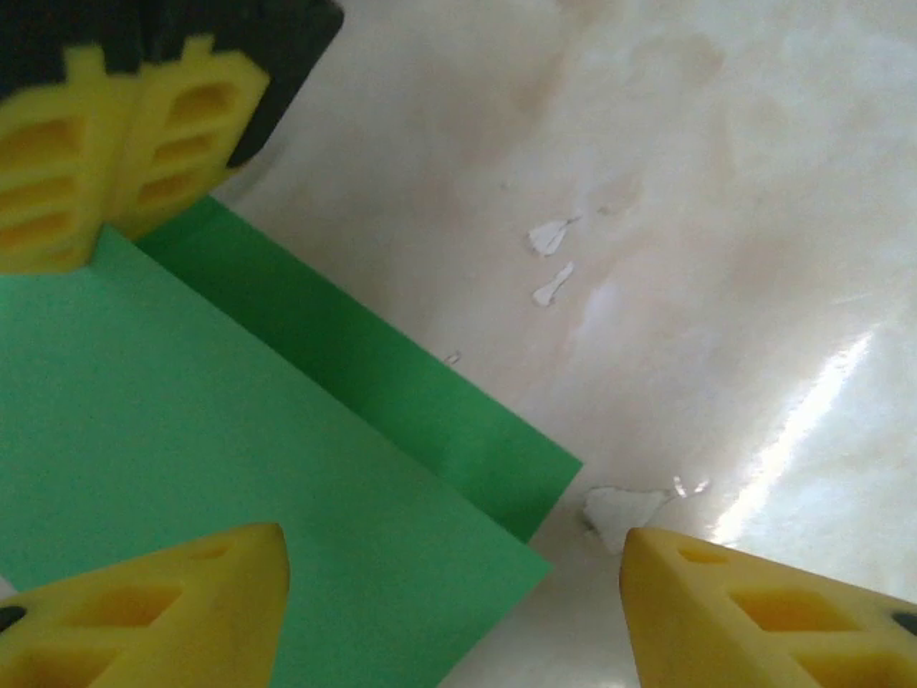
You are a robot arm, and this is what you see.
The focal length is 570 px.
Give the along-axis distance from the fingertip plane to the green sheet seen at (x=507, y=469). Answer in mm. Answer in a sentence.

That'd be 23 mm.

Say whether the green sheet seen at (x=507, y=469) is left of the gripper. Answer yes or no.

No.

